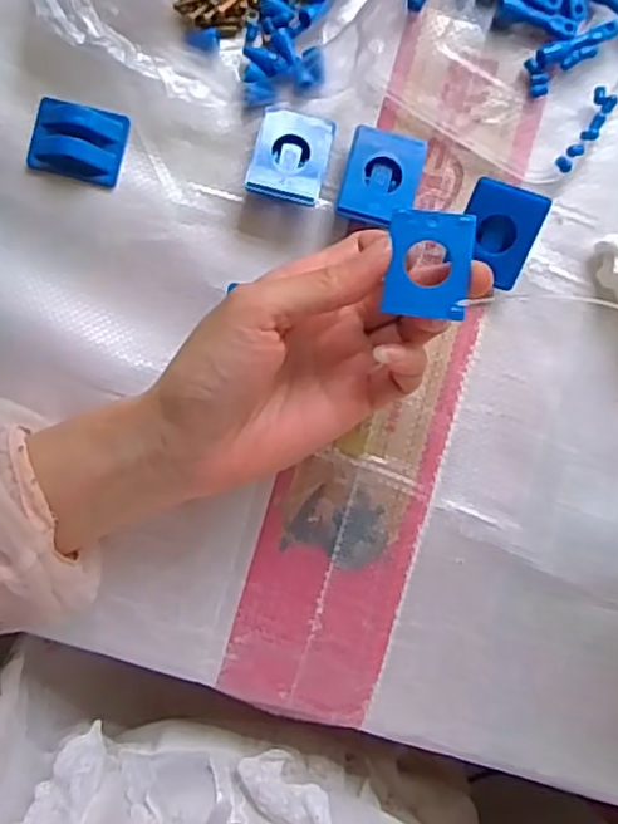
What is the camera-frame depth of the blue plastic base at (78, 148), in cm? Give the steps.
Edge pixels: (32, 130), (124, 153)
Physical span parallel to the image plane: about 4.5 cm
Span in pixels = sqrt((124 - 32)^2 + (153 - 130)^2) = 95 px
Focal length: about 750 px
Depth = focal length * physical span / span in pixels = 750 * 4.5 / 95 = 35.5 cm
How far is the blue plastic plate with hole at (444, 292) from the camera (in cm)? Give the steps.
Edge pixels: (433, 211), (422, 319)
Physical span parallel to the image plane: about 4.1 cm
Span in pixels = sqrt((433 - 422)^2 + (319 - 211)^2) = 109 px
Depth = focal length * physical span / span in pixels = 750 * 4.1 / 109 = 28.2 cm
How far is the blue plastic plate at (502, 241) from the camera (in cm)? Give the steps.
Edge pixels: (536, 193), (495, 288)
Physical span parallel to the image plane: about 4.8 cm
Span in pixels = sqrt((536 - 495)^2 + (288 - 193)^2) = 103 px
Depth = focal length * physical span / span in pixels = 750 * 4.8 / 103 = 35.0 cm
